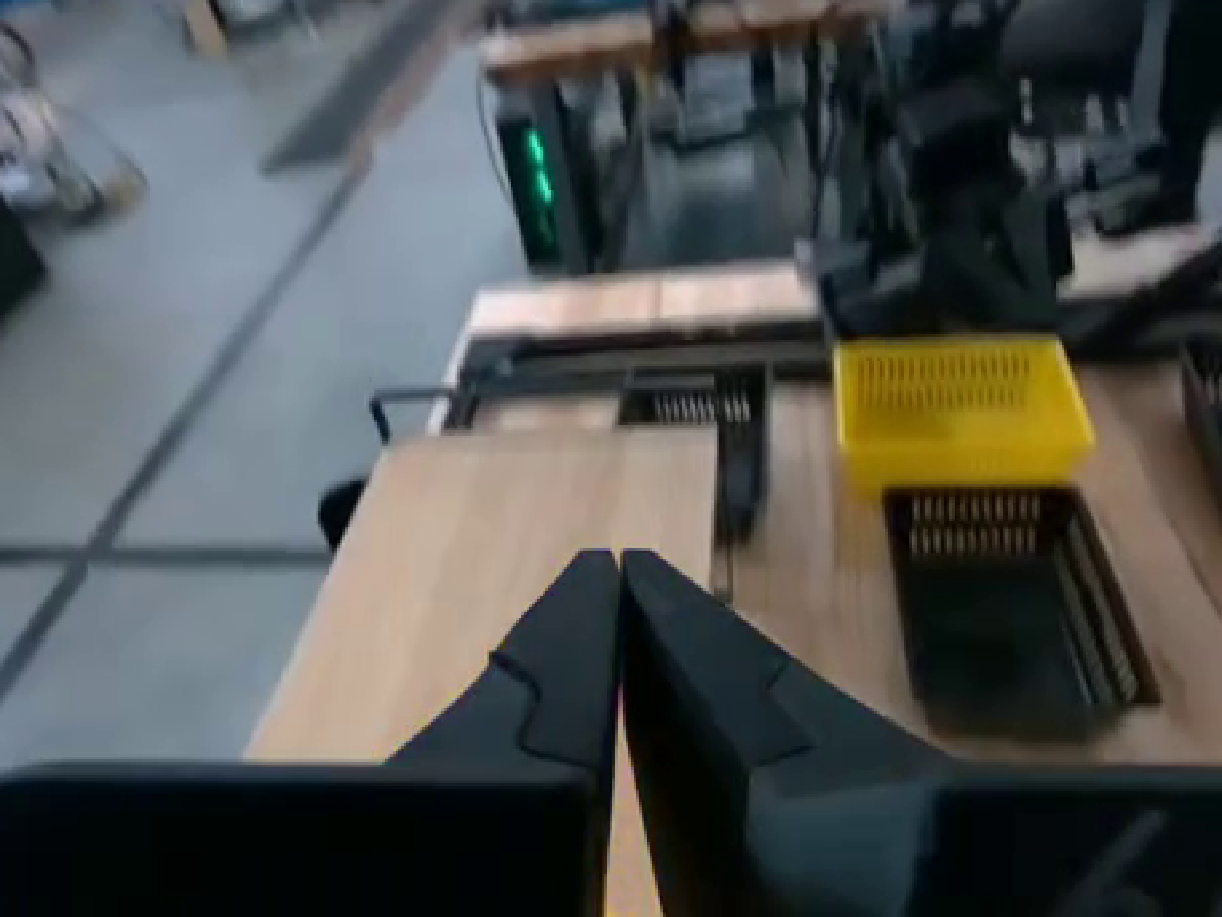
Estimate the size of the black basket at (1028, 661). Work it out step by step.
Physical span ≈ 14.7 cm
Edges: (1003, 489), (1041, 735)
Apparent span = √((1041 − 1003)² + (735 − 489)²) = 249 px
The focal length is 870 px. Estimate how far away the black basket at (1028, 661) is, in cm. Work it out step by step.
Distance = focal length × physical span / apparent span = 870 × 14.7 / 249 = 51.4 cm
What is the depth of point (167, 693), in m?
1.723
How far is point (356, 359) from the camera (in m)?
2.523
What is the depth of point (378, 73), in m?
4.515
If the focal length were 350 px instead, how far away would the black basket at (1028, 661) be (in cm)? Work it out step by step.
Distance = focal length × physical span / apparent span = 350 × 14.7 / 249 = 20.7 cm
